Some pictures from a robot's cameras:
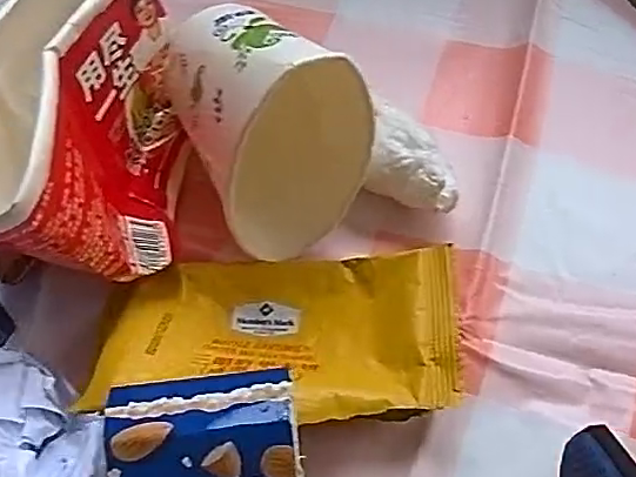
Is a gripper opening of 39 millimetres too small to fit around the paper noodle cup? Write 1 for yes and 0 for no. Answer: 1
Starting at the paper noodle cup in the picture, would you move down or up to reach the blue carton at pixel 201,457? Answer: down
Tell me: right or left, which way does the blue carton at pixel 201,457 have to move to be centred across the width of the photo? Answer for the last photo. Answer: right
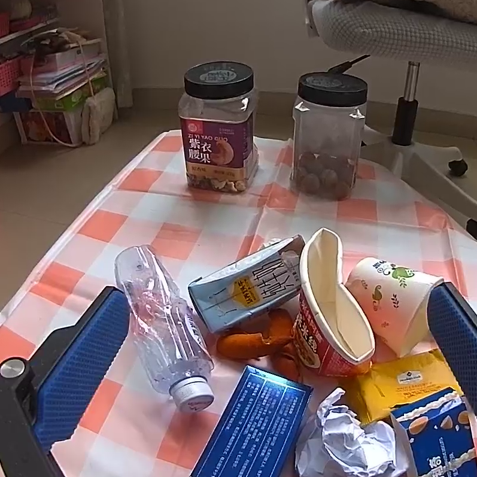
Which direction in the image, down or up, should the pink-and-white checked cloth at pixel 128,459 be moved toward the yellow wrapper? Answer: up
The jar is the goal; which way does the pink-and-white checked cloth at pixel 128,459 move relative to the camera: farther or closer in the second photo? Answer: farther
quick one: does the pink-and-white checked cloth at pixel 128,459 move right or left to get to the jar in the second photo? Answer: right
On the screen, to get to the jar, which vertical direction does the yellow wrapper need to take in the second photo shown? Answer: up
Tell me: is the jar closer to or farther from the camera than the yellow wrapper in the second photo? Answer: farther
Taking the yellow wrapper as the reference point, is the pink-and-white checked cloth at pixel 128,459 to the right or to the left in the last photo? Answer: left
